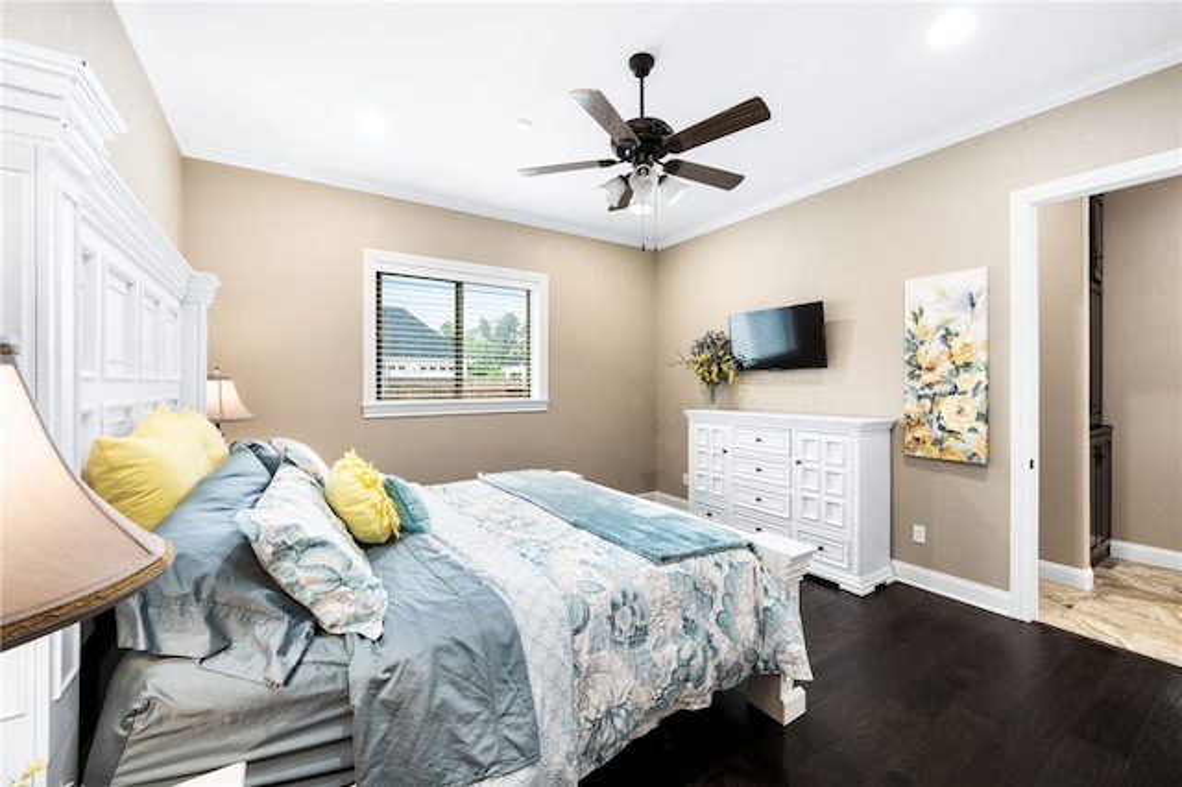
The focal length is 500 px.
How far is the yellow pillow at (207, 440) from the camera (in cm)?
212.1
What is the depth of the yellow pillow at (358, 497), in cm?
186.1
